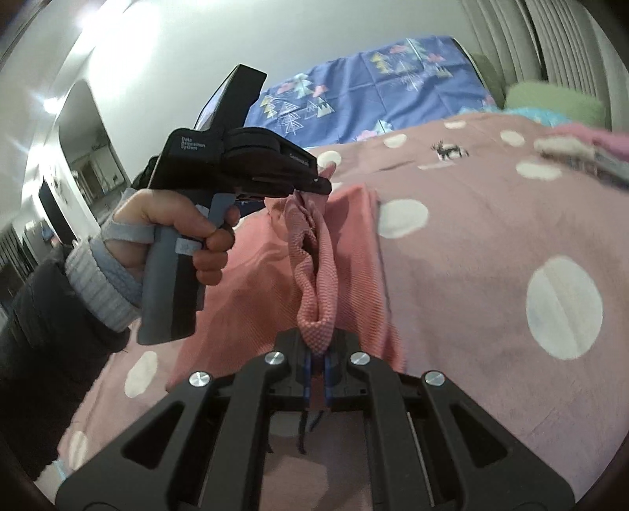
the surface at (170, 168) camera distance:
118 mm
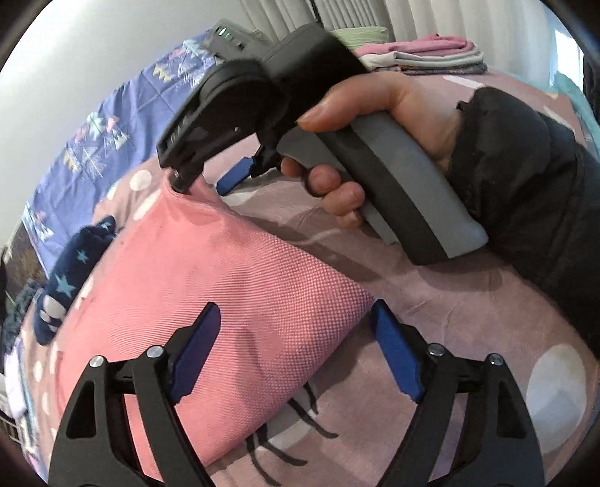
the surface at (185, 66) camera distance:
751 mm
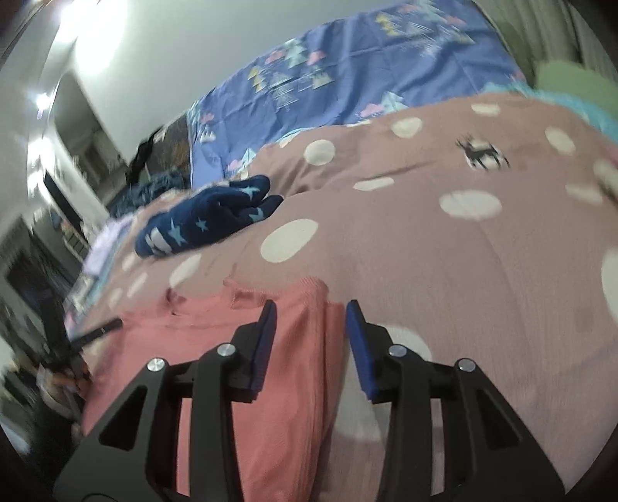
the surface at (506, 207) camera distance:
167 mm
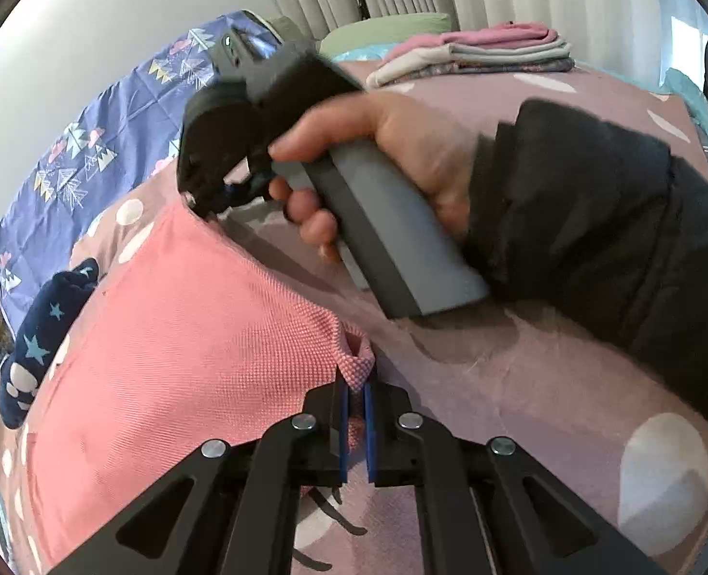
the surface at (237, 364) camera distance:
127 mm
